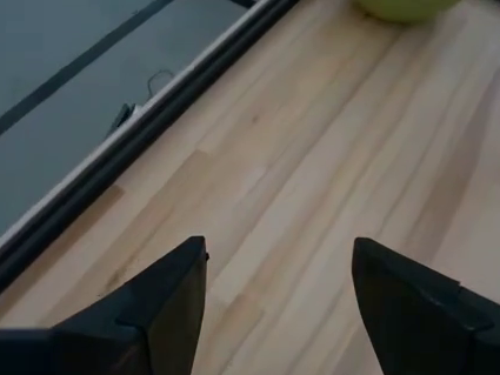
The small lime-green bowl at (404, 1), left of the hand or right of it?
right

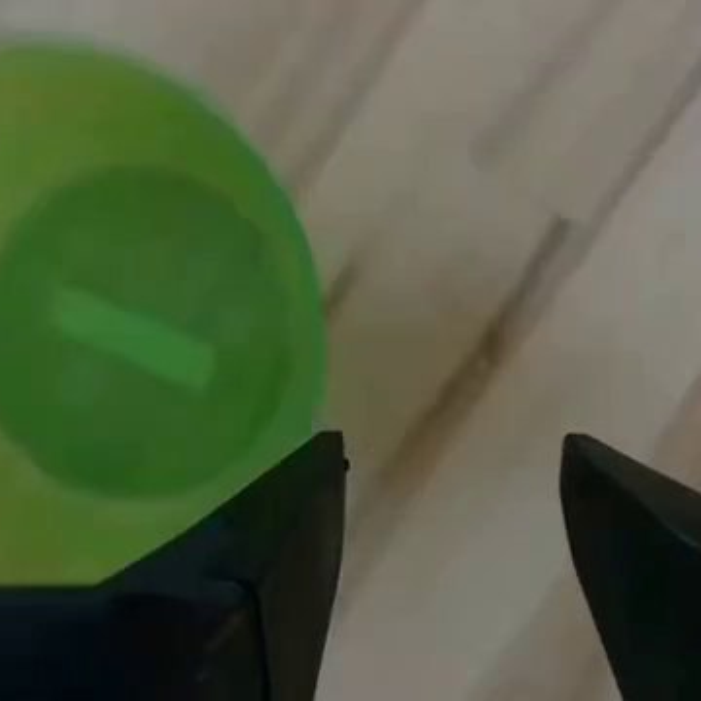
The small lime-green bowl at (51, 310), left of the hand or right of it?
left

